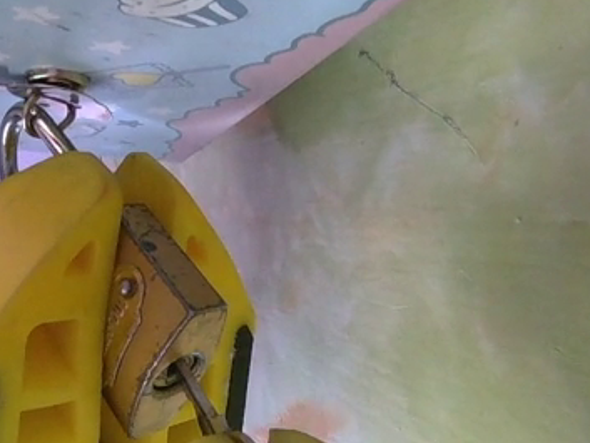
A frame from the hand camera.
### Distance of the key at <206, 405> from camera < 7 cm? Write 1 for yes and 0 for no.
0

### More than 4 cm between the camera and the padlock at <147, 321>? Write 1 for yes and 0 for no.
1

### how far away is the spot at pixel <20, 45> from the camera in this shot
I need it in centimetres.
10.4 cm

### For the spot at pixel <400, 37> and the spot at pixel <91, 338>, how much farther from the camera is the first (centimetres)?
2.6 cm

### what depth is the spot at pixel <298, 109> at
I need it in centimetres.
17.0 cm

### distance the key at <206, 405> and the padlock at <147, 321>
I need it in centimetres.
1.9 cm

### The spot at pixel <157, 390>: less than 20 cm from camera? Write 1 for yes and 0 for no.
1

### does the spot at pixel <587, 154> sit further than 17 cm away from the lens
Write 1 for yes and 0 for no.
0

